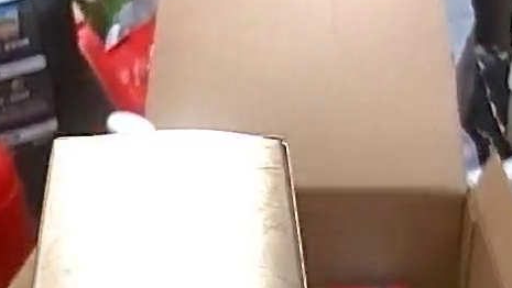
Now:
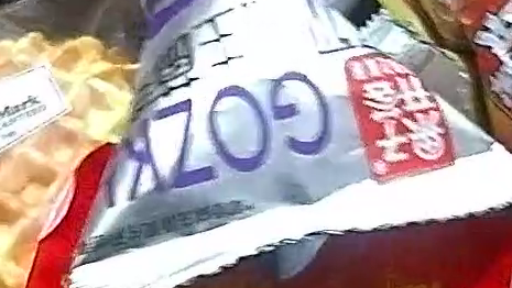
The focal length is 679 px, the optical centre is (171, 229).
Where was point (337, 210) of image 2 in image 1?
out of view
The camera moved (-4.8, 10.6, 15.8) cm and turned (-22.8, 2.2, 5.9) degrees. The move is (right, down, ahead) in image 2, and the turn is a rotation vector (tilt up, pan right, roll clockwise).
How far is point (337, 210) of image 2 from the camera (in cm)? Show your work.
Same point in image 1: out of view, so can't triangulate
Estimated depth ≈ 9.0 cm
